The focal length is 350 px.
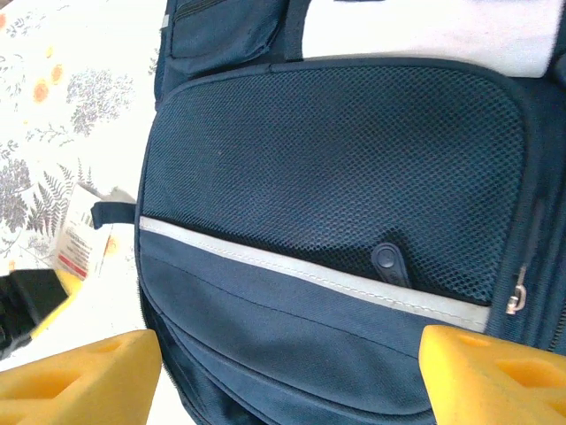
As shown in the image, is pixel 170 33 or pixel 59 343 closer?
pixel 170 33

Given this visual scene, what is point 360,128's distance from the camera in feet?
0.512

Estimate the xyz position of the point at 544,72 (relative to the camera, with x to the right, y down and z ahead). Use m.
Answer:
(0.101, -0.055, 0.134)

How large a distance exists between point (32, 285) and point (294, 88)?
1.093 feet

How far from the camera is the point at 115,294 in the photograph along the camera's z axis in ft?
1.296

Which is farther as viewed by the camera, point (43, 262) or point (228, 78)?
point (43, 262)

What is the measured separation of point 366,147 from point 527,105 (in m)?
0.061

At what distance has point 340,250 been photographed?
160 millimetres

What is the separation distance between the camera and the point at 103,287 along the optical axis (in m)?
0.404

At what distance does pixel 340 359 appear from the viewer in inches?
6.11

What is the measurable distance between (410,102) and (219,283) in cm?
13.8

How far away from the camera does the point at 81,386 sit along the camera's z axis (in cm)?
6.4

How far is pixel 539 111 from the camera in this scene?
0.130 m

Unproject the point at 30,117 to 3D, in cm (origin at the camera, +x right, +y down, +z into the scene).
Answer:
(-35.8, -13.3, 47.8)

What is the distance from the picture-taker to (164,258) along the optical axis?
0.236 m

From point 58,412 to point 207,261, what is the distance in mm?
151

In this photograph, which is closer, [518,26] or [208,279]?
[518,26]
